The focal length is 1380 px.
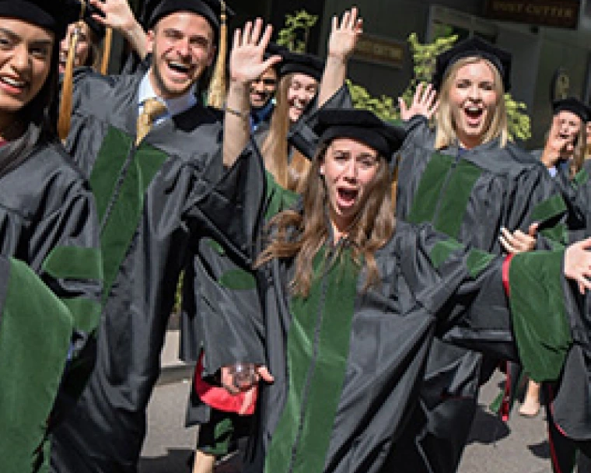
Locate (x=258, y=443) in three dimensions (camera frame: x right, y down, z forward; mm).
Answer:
(-119, 669, 4462)

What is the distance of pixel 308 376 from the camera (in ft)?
14.3

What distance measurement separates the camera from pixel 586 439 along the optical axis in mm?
5047

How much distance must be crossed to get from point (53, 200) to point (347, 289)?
4.65ft

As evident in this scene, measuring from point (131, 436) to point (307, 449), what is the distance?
2.76 feet

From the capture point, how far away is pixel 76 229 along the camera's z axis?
10.5ft

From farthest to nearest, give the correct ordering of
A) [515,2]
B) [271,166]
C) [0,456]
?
1. [515,2]
2. [271,166]
3. [0,456]

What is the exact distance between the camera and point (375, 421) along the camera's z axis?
440cm

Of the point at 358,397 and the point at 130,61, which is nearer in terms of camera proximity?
the point at 358,397

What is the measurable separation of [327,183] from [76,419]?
4.00 feet

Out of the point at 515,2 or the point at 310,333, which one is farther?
the point at 515,2

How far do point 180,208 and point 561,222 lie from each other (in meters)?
1.92

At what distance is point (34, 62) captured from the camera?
3231 millimetres

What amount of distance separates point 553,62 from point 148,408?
16357 millimetres

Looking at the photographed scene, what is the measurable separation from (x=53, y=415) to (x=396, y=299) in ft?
5.36

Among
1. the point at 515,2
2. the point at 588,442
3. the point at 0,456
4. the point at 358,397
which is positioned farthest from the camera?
the point at 515,2

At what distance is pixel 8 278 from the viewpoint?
2940 millimetres

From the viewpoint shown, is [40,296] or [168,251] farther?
[168,251]

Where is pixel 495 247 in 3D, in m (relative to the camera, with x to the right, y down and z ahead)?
(0.84, 0.04, 5.77)

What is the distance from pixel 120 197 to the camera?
15.9 feet

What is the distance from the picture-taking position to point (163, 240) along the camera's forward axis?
4843 millimetres

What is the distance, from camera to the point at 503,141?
5835 millimetres

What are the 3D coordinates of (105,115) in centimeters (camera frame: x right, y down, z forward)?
(-68, -43, 495)
